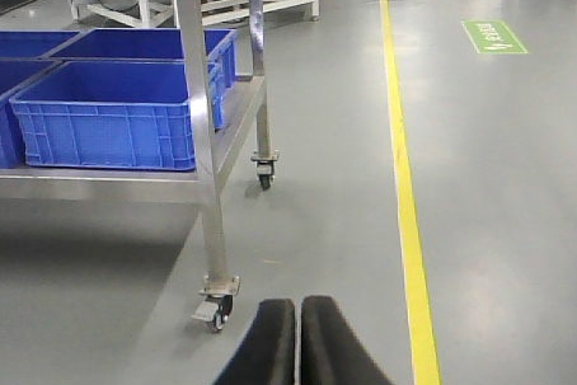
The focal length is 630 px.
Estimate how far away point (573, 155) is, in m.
2.305
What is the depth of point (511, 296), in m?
1.602
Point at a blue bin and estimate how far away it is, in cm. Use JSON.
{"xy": [104, 114], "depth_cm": 140.3}
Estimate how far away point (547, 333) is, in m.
1.476
